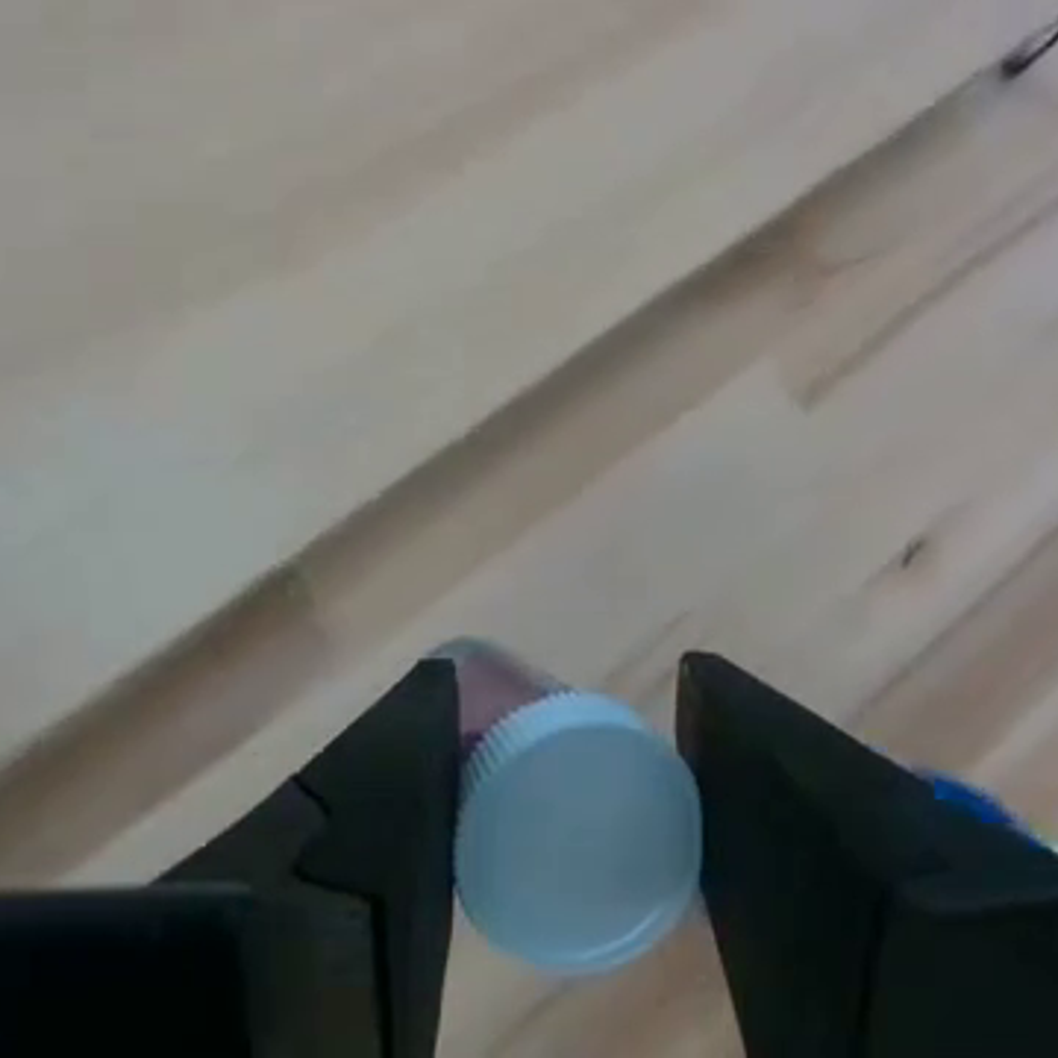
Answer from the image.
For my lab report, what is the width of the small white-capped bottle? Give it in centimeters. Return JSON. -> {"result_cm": 2.3}
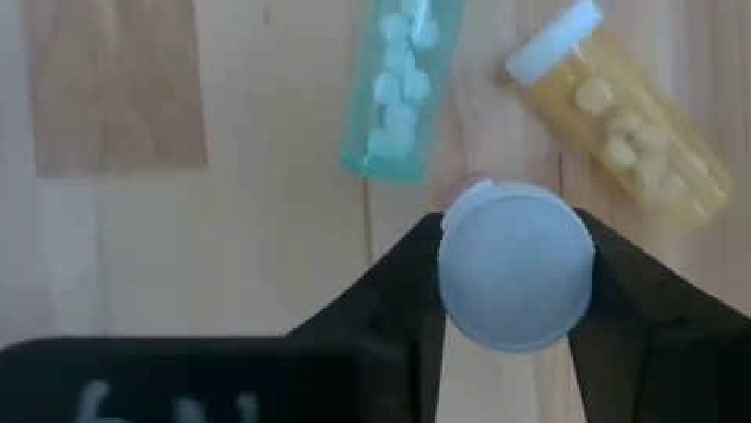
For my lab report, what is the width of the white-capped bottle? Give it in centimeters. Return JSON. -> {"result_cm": 2.5}
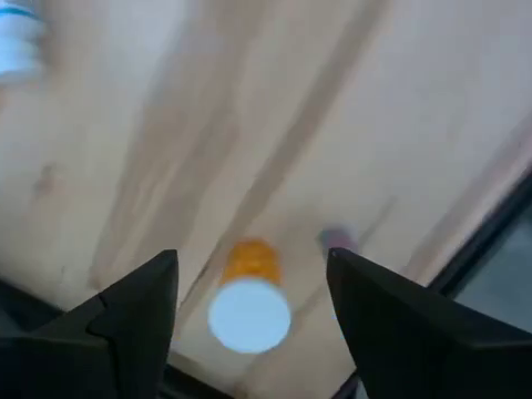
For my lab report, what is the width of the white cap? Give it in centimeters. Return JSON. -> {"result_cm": 4.3}
